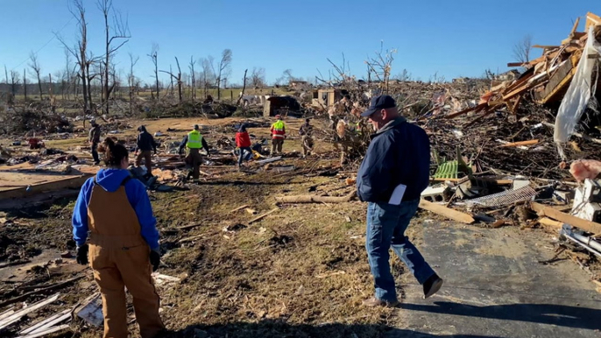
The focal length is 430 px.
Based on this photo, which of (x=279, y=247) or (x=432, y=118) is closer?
(x=279, y=247)

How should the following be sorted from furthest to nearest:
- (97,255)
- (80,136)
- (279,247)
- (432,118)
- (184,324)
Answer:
(80,136)
(432,118)
(279,247)
(184,324)
(97,255)

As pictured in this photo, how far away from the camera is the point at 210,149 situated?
1909 centimetres

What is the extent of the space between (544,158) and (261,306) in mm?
6529

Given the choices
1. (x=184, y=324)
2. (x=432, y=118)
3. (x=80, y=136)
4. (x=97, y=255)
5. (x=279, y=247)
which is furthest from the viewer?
(x=80, y=136)

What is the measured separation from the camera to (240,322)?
401cm

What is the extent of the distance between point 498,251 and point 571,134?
3.14 m

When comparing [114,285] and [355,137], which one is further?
[355,137]

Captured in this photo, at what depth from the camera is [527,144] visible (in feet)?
27.3

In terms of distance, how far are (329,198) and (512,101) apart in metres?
4.33

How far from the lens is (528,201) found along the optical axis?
640 centimetres

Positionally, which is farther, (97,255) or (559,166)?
(559,166)

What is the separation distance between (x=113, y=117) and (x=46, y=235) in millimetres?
32193

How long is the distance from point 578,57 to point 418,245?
13.9ft

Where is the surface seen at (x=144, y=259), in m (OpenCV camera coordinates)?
(-1.28, 0.75, 3.52)

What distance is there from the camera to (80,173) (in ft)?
40.8

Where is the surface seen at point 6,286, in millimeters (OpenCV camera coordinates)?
(-3967, 1590, 5781)

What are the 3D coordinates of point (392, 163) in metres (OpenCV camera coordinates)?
(0.74, -0.05, 3.45)

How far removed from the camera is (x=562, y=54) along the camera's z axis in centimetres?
768

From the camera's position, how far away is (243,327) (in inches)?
154

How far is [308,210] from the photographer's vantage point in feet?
26.9

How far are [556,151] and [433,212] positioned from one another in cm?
294

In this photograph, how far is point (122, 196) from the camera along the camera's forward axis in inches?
133
